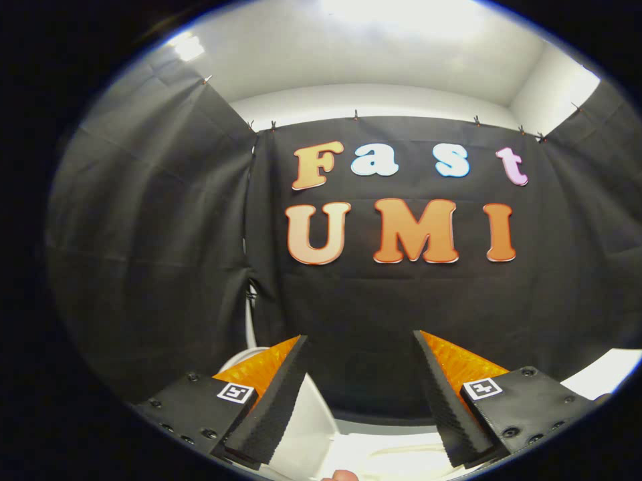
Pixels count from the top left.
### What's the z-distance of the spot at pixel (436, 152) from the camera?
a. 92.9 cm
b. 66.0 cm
a

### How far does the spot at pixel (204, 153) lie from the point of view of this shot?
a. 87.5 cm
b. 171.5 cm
a

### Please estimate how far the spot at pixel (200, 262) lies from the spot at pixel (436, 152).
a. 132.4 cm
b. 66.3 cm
a

